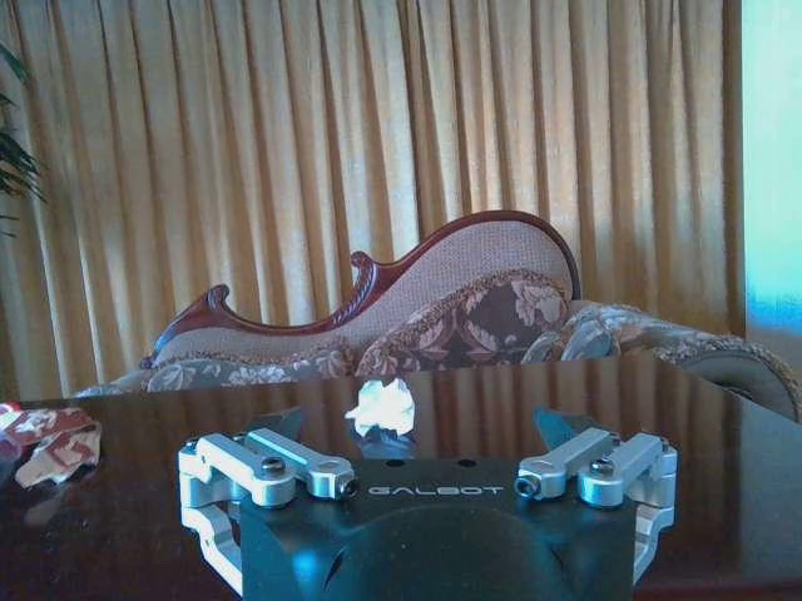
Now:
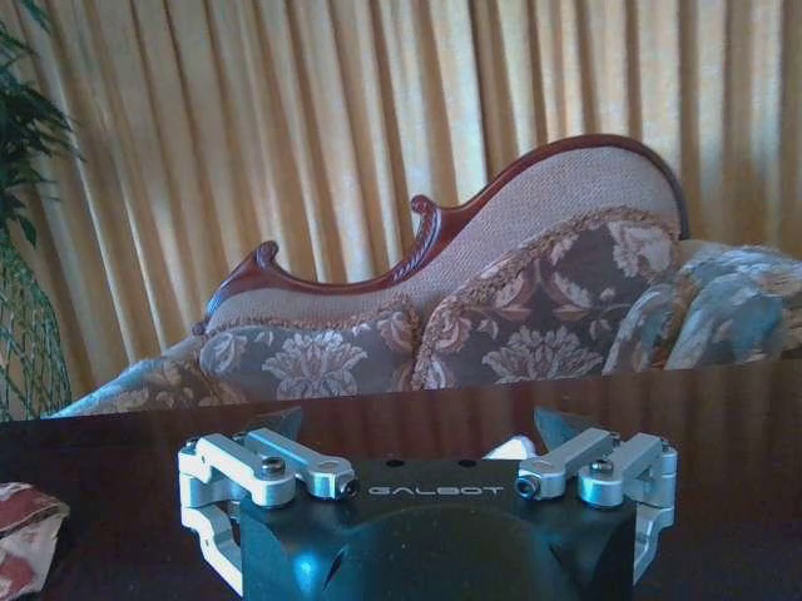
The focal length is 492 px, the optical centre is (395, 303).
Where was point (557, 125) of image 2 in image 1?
[479, 201]
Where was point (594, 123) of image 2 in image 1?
[510, 201]
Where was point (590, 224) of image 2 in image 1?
[497, 282]
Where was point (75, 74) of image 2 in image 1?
[44, 122]
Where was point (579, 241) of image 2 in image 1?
[488, 295]
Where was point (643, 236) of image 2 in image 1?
[539, 293]
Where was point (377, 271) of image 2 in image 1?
[318, 316]
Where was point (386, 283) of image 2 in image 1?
[326, 326]
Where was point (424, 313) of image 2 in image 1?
[358, 353]
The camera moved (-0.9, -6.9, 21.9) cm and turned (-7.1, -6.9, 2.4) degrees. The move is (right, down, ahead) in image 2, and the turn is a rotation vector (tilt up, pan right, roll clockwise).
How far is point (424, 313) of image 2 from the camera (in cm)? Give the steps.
Same point in image 1: (358, 353)
Lens distortion: small
With the camera's turn undone = (358, 353) rotated by (7.1, 6.9, -2.4) degrees = (418, 292)
Disparity in y = 292 - 313 = -21 px
Pixels from centre = 292 - 303 = -11 px
Depth = (focal length · move down - pixels from centre · move ahead) / disparity = (492 · (-6.9) - (-11) · 21.9) / (-21) = (-3394.8 - (-240.9)) / (-21) = -3153.9 / (-21) = 150.2 cm
